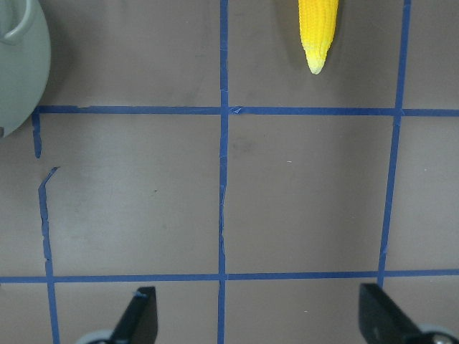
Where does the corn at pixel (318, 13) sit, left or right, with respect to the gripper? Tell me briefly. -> Hmm, right.
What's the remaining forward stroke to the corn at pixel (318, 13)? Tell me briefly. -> About 25.2 centimeters along the axis.
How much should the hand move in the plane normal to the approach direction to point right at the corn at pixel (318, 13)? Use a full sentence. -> Move the gripper 8.8 centimeters to the right and 21.5 centimeters up.
